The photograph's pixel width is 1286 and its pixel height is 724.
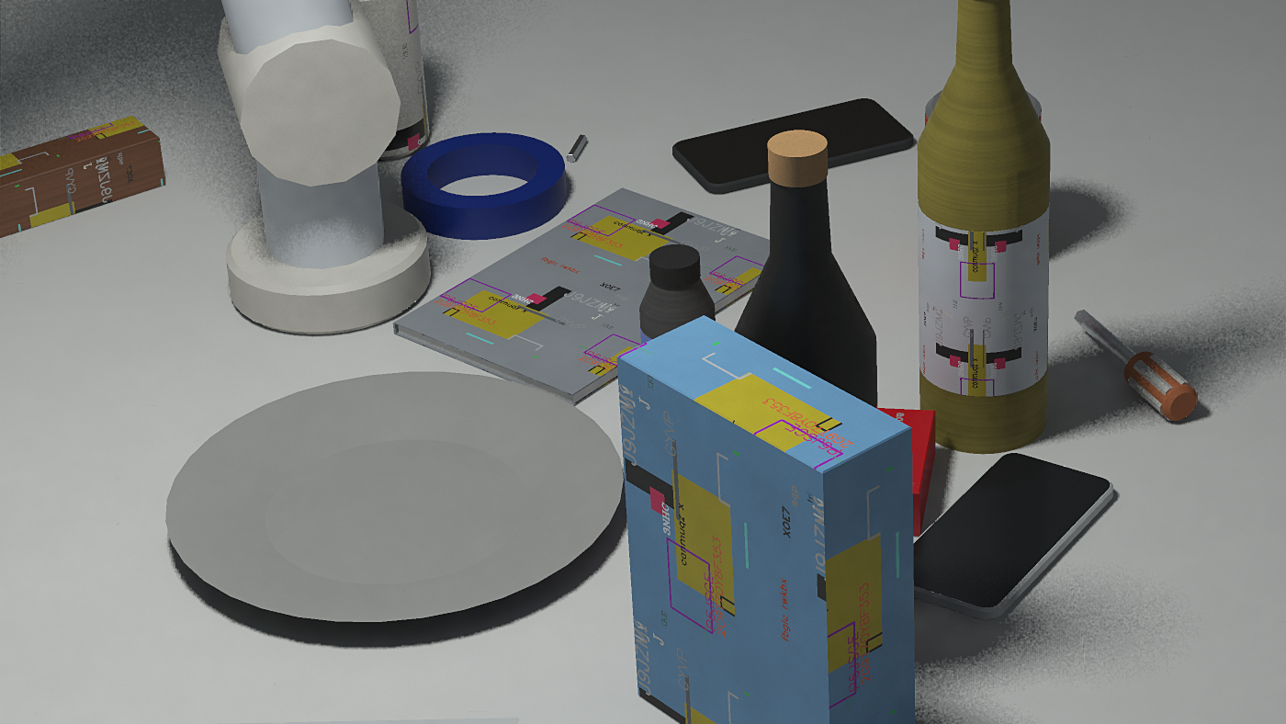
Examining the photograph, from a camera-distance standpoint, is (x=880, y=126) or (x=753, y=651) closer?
(x=753, y=651)

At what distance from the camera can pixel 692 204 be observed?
2.25m

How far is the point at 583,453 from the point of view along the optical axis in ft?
6.42

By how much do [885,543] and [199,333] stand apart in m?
0.67

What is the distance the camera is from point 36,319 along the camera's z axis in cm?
215.9

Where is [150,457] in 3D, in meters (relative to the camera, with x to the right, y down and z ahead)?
(-0.299, 0.058, 2.005)

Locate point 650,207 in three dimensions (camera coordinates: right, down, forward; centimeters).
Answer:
(0.5, -10.4, 223.0)

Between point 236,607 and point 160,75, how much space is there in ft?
2.34

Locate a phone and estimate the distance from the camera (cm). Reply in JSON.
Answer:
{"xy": [1004, 534], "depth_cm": 187.2}

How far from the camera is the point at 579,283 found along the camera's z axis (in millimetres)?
2144

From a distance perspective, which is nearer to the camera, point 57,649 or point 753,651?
point 753,651

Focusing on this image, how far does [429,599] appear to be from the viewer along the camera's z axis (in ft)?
6.03

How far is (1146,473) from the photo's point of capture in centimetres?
193.4

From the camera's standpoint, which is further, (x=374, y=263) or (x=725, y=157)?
(x=725, y=157)

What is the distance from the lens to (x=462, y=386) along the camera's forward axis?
6.651ft

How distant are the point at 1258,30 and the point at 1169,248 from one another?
34.1 centimetres

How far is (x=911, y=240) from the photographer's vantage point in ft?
7.19

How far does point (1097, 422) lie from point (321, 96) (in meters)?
0.52
